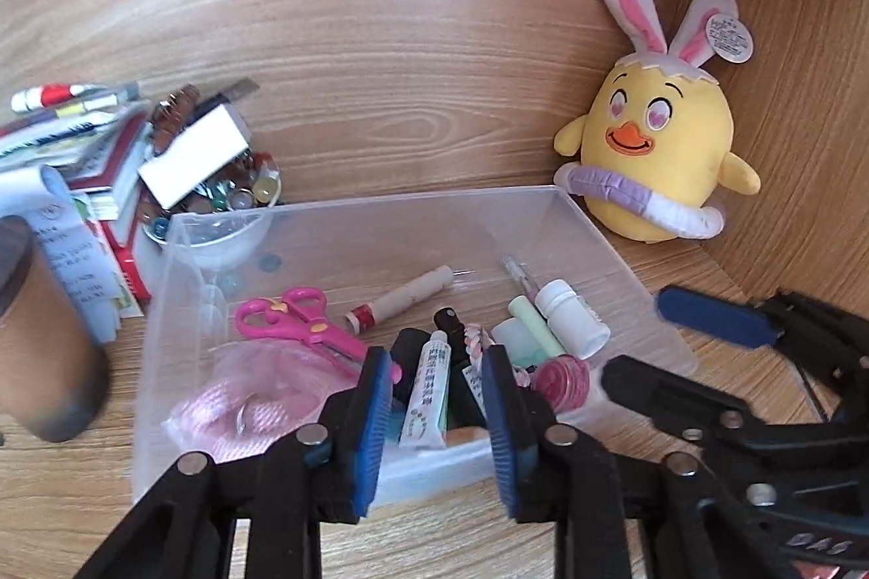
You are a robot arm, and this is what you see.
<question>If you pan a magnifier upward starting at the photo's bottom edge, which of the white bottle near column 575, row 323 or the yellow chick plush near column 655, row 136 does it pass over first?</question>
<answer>the white bottle</answer>
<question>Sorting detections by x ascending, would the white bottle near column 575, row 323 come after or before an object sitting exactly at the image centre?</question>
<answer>after</answer>
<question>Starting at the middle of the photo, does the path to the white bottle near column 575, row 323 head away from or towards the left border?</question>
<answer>away from</answer>
